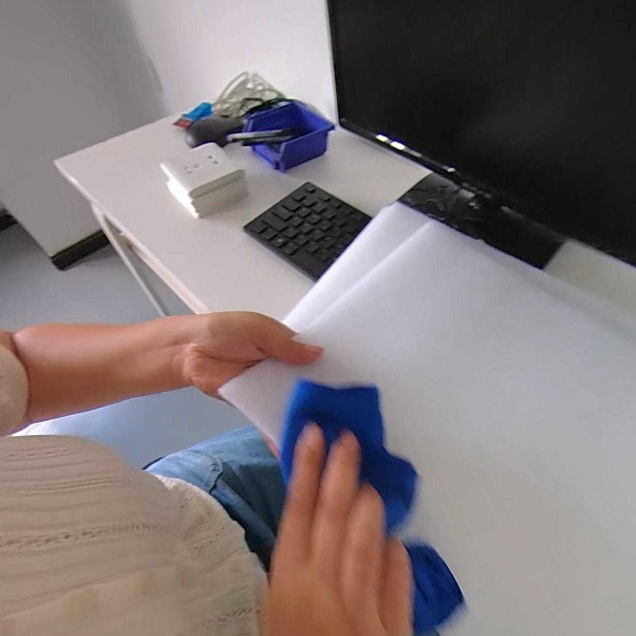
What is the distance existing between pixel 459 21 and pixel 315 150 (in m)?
0.249

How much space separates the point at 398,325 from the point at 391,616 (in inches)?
7.69

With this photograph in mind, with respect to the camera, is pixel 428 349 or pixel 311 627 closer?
pixel 311 627

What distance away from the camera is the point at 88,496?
0.728ft

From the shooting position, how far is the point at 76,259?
5.070 ft

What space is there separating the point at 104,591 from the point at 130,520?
4.4cm

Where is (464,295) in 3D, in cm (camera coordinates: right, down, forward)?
(13.3, -2.0, 31.6)

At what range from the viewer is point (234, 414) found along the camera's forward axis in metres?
0.894

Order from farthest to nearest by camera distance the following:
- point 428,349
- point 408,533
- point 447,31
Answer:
point 447,31 → point 428,349 → point 408,533

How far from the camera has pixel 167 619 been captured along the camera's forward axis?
0.211 m

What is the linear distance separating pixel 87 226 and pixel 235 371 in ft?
5.057

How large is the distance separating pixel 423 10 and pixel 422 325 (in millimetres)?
389

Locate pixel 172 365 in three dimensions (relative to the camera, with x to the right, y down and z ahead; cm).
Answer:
(-11.7, 3.8, 28.2)

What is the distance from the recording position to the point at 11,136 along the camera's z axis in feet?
2.740

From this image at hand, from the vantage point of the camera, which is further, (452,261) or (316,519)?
(452,261)

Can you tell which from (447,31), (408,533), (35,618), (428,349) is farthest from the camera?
(447,31)

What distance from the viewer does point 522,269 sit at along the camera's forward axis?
0.326 meters

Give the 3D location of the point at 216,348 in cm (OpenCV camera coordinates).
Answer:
(-7.9, 2.4, 27.0)

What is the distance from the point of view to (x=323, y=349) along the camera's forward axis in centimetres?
28.8

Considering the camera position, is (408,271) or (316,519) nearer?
(316,519)

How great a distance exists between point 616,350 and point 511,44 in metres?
0.499

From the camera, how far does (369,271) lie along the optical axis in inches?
13.28

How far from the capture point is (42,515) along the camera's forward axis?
0.640 feet
